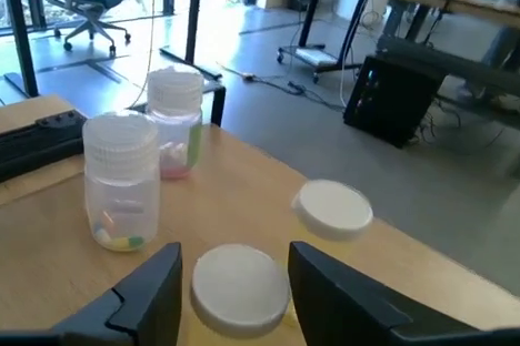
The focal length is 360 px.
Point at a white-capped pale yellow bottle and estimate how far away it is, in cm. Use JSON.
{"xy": [236, 293], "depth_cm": 9.1}
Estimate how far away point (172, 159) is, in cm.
21.3
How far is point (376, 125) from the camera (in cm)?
253.5
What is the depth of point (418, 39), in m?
2.699
